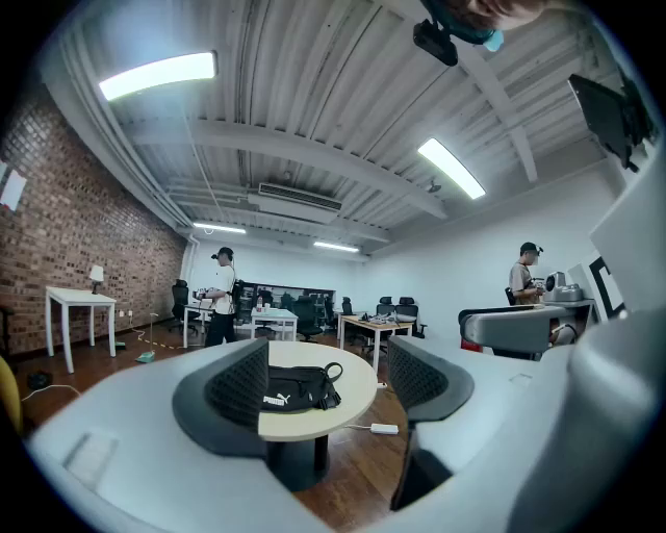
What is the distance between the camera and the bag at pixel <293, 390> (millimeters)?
505 mm.

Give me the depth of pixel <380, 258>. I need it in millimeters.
4658 mm.

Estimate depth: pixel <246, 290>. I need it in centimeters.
440.6 cm.

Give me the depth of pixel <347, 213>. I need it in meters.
3.561 m.

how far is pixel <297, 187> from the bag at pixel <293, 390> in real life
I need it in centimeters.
291.7 cm.

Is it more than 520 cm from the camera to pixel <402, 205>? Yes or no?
No.

